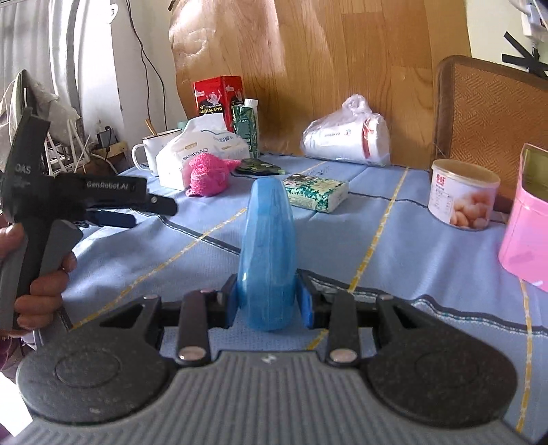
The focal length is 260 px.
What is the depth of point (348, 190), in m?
0.289
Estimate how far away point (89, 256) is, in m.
0.235
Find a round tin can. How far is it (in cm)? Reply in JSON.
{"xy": [463, 189], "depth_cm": 19.0}
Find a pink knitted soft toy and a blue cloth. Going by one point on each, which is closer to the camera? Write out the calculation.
Pink knitted soft toy: pixel (210, 172), depth ≈ 32.9 cm
Blue cloth: pixel (166, 257), depth ≈ 22.7 cm
Depths: 22.7 < 32.9
Closer: blue cloth
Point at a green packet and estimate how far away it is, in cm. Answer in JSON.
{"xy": [307, 192], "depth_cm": 27.0}
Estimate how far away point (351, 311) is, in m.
0.078
